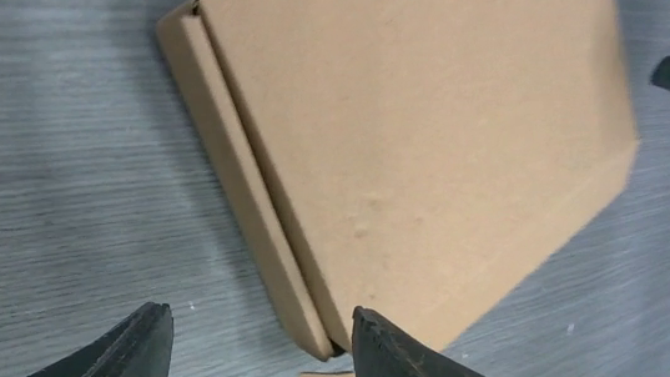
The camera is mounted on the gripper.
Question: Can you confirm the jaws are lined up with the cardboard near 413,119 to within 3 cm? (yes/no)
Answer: no

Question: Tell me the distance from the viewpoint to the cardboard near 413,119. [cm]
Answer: 17.3

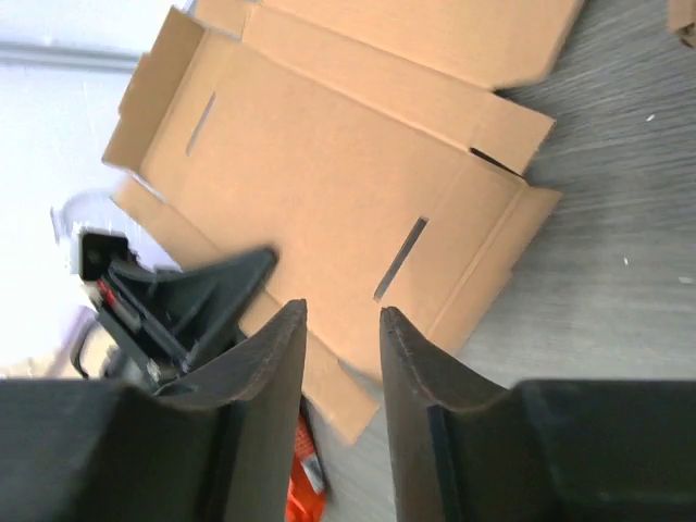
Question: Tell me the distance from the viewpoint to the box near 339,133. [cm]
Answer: 24.9

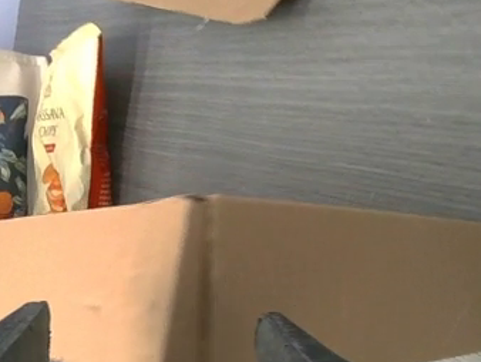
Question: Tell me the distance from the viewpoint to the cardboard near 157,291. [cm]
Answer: 16.4

